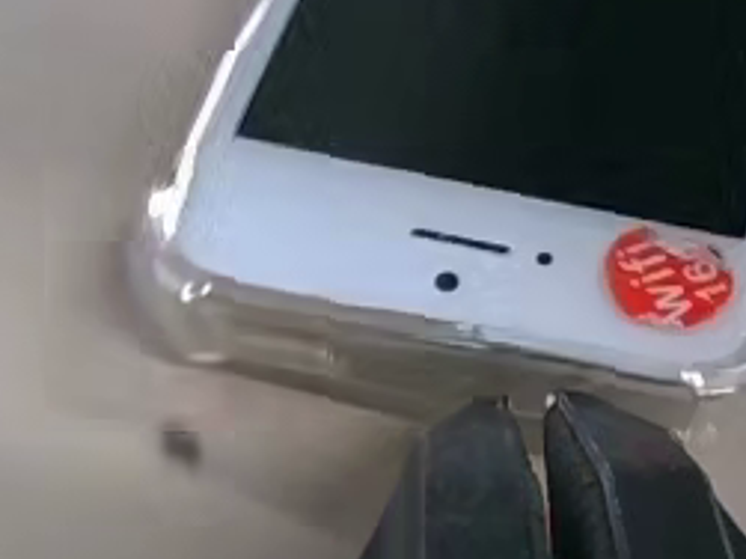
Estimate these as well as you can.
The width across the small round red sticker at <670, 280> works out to 1.2 cm.
